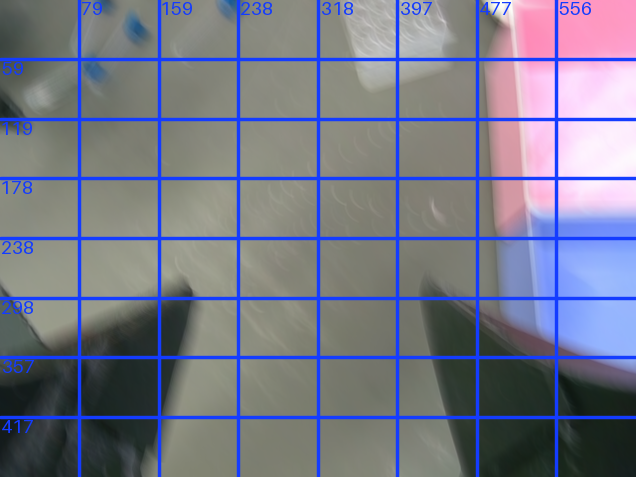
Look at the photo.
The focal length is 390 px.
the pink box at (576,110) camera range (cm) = 30.4
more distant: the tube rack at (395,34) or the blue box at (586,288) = tube rack
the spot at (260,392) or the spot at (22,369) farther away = spot at (260,392)
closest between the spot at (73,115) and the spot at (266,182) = spot at (266,182)
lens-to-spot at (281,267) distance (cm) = 32.1
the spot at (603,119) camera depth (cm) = 29.9
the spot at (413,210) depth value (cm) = 31.2
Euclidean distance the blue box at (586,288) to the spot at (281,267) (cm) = 22.6
